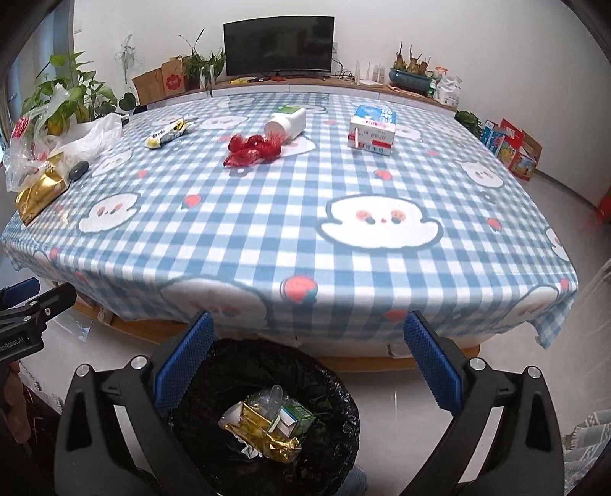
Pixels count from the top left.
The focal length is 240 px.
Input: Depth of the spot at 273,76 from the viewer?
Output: 1277 mm
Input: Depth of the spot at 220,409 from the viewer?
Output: 377 mm
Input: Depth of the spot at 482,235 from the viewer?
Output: 216 mm
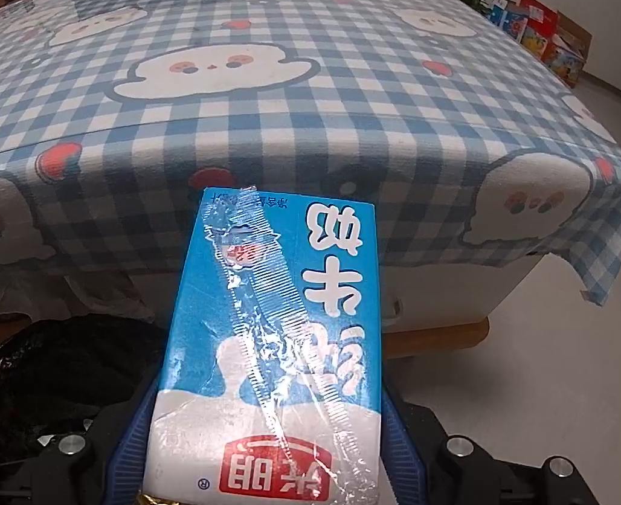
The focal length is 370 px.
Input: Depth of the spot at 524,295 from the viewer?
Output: 714 mm
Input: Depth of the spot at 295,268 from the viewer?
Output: 119 mm
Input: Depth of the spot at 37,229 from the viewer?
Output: 167 mm
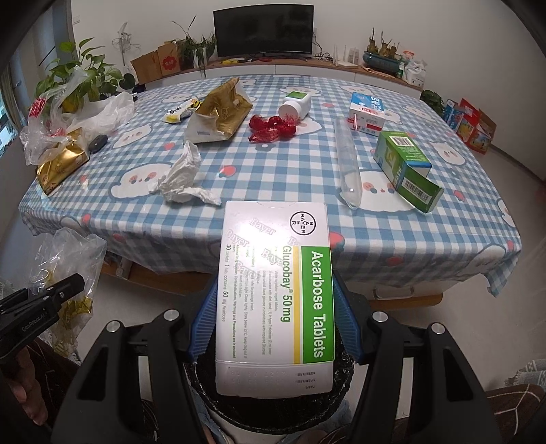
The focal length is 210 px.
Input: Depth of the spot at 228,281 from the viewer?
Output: 103 mm
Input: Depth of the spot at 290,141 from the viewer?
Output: 305 mm
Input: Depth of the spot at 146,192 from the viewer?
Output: 246 mm
